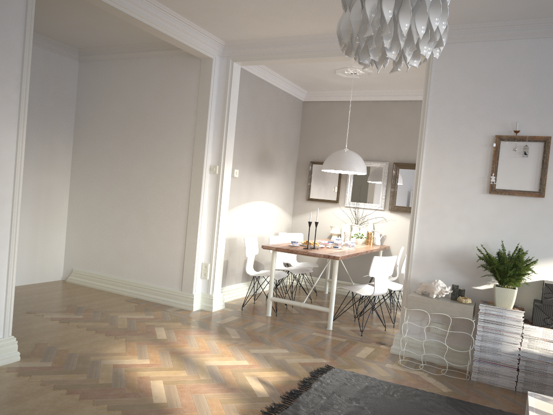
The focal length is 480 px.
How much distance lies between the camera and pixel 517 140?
12.3 feet

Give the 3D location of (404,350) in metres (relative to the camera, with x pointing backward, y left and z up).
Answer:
(-3.94, -1.05, -1.12)

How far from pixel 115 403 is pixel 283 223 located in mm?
4261

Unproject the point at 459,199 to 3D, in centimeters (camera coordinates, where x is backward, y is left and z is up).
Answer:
(-396, -151, 13)

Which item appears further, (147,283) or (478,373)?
(147,283)

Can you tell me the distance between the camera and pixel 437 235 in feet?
13.2

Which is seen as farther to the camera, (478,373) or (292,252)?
(292,252)

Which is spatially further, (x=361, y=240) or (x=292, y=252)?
(x=361, y=240)

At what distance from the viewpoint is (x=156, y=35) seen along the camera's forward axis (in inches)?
170

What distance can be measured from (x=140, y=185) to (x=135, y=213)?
0.33 metres

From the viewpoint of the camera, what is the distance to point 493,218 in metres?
3.84

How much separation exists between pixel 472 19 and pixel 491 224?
162 cm

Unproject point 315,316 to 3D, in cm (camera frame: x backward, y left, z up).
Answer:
(-523, -42, -111)

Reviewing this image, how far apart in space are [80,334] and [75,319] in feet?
1.45

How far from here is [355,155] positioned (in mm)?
5463

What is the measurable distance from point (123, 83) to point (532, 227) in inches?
174

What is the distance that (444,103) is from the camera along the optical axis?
4018 mm

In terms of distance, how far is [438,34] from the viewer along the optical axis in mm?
1536

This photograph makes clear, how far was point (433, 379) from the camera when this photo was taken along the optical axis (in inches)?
143

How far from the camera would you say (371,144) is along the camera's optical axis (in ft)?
21.2

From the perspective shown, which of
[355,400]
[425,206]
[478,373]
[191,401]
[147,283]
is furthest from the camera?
[147,283]

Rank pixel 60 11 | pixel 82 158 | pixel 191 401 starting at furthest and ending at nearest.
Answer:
pixel 82 158 → pixel 60 11 → pixel 191 401

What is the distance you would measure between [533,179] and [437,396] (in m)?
1.81
